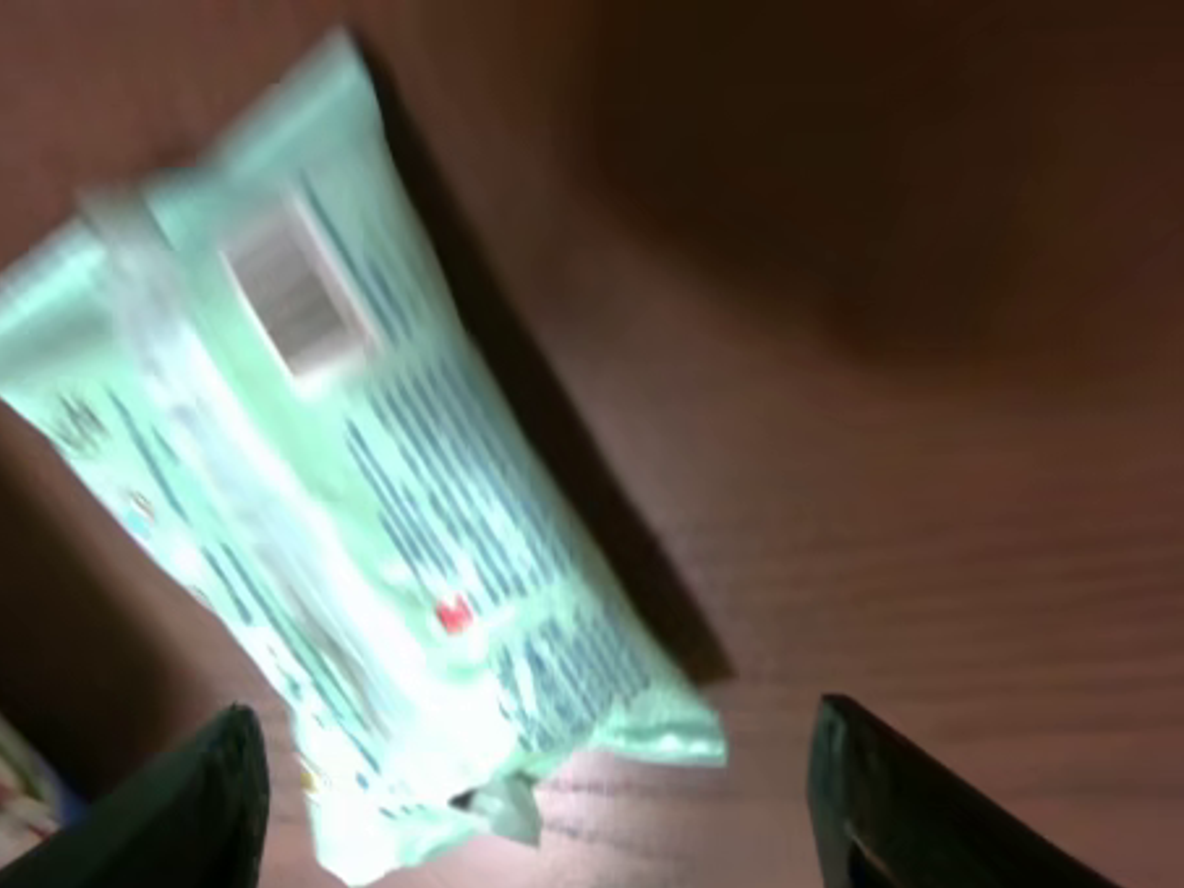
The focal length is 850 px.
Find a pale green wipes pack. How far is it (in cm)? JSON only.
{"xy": [220, 338], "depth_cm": 14.0}
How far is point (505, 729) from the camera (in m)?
0.149
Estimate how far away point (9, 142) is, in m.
0.153
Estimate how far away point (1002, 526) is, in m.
0.153
